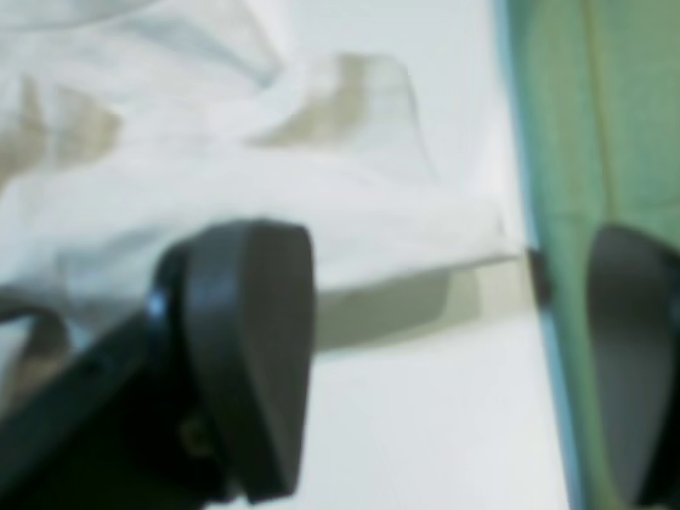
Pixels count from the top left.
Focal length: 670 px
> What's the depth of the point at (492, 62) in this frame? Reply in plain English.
Seen from the camera, the point at (492, 62) lies at a depth of 0.284 m.
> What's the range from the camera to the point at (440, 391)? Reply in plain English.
The point at (440, 391) has a depth from the camera of 0.247 m.
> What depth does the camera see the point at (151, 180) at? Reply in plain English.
The z-distance from the camera to the point at (151, 180) is 0.248 m.
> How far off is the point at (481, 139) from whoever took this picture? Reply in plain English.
Along the camera's viewing axis, the point at (481, 139) is 0.275 m out.
